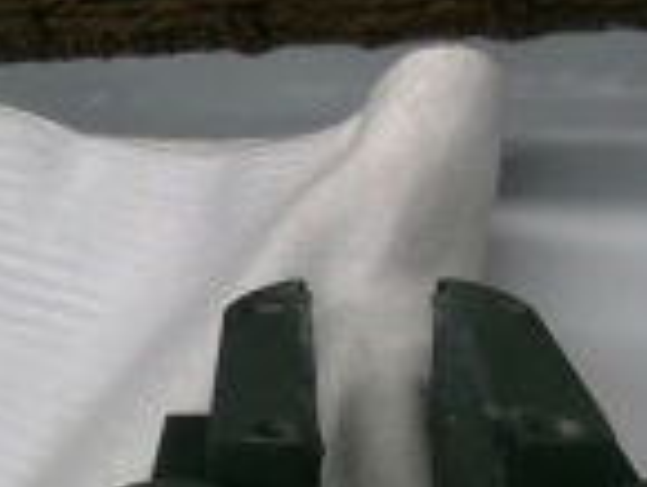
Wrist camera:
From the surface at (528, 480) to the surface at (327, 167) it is 0.060 meters.
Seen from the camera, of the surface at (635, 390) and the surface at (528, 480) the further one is the surface at (635, 390).
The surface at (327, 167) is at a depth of 0.124 meters.
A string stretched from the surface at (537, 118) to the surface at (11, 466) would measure 0.103 meters.
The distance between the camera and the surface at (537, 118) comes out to 0.169 meters.
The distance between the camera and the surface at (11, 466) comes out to 0.126 meters.
